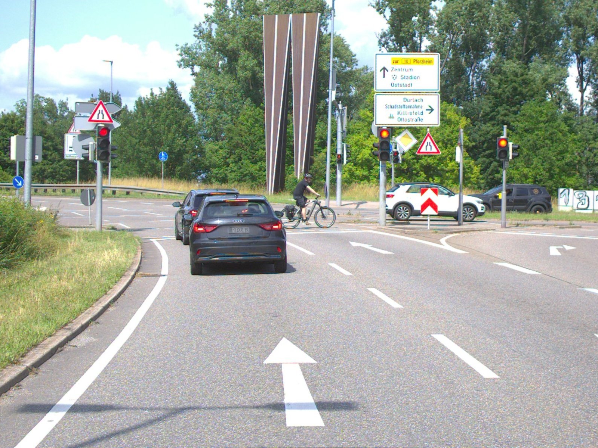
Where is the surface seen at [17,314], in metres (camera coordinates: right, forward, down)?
(-3.04, 13.92, 0.97)

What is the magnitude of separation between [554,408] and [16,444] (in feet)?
12.1

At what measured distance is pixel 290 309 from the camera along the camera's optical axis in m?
16.1

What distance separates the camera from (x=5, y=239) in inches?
771

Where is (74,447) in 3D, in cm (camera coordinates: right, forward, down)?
(-132, 759, 131)

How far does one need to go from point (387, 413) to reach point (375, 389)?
1.05 m

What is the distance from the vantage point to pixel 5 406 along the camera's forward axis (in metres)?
8.92

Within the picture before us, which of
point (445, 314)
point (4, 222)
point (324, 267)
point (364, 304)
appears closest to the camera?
point (445, 314)

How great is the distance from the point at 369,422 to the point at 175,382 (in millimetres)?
2300

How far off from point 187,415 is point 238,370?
214 cm

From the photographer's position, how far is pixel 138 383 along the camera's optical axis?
1009 centimetres

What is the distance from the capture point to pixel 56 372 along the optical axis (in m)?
10.6

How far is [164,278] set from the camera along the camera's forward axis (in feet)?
71.1

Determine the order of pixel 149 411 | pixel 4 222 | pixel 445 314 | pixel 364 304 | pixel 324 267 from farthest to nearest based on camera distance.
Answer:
pixel 324 267 > pixel 4 222 > pixel 364 304 > pixel 445 314 > pixel 149 411

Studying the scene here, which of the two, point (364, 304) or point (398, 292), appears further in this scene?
point (398, 292)

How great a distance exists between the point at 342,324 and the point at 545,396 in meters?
5.17

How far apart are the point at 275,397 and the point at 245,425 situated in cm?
114

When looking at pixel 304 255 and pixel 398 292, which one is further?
pixel 304 255

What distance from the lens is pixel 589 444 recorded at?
25.2 ft

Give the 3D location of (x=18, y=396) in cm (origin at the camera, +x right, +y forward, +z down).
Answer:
(-205, 938, 125)

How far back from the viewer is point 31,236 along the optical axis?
21.6 metres

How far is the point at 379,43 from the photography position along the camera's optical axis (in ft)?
141

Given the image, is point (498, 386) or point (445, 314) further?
point (445, 314)
